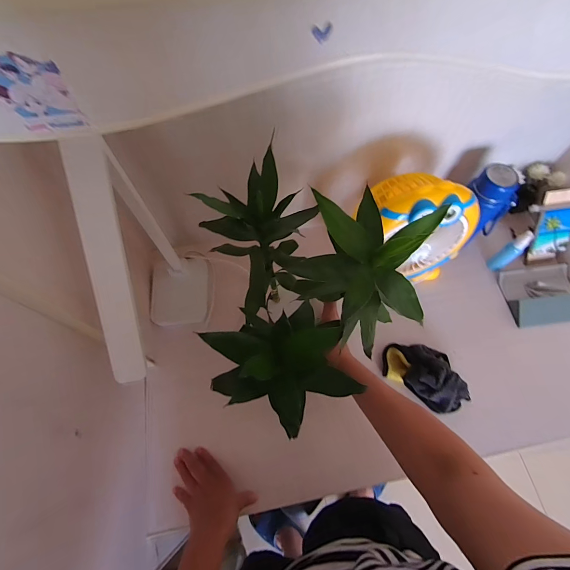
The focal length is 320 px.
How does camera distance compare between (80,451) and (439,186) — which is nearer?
(80,451)

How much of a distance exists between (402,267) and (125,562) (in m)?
0.655

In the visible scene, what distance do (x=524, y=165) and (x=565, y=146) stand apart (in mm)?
74

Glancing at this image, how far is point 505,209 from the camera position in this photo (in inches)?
25.31

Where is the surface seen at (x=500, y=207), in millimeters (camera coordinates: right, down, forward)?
(439, -158, 648)

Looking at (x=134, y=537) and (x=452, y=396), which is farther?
(x=452, y=396)

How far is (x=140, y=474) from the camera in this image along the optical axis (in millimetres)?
540

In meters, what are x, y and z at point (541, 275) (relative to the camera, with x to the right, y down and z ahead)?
(0.585, -0.022, 0.723)

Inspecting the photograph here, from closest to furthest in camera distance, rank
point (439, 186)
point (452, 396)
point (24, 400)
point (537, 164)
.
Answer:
point (24, 400)
point (439, 186)
point (452, 396)
point (537, 164)

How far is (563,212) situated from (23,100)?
35.34 inches

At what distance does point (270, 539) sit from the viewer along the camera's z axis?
107.9 centimetres

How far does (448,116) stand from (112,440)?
2.389 ft

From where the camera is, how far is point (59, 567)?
0.332m

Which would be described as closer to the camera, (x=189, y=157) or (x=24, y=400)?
(x=24, y=400)

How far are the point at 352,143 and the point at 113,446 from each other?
1.999ft

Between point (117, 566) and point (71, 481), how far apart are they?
0.172 m

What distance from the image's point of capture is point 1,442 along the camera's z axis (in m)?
0.304

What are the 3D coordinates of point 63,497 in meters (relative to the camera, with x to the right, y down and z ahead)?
(-0.237, 0.228, 0.352)

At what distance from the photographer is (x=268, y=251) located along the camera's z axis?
17.37 inches

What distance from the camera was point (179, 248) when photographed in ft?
2.252

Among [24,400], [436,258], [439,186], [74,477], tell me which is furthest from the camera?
[436,258]

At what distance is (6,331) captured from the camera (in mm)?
315

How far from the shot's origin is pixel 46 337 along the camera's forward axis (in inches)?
14.15
